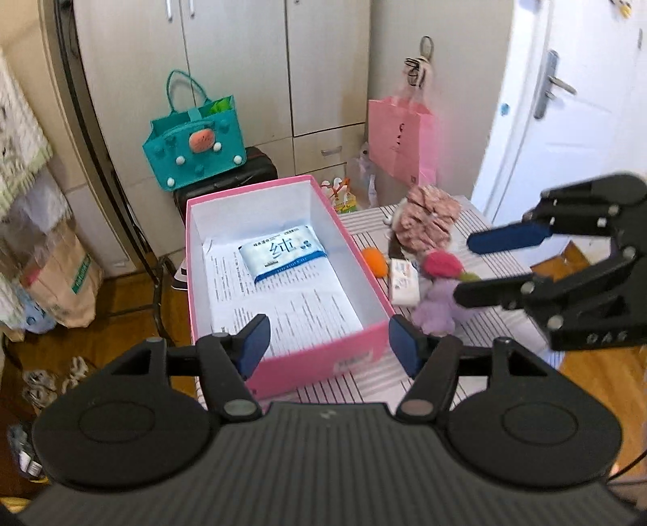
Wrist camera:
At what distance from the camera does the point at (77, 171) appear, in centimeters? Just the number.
86.6

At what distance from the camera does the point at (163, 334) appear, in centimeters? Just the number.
96.0

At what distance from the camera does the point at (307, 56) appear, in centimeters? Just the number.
94.5

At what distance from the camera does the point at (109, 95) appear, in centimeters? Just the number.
69.4

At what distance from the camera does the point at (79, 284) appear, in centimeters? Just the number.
87.2

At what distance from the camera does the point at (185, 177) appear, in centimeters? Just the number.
85.7

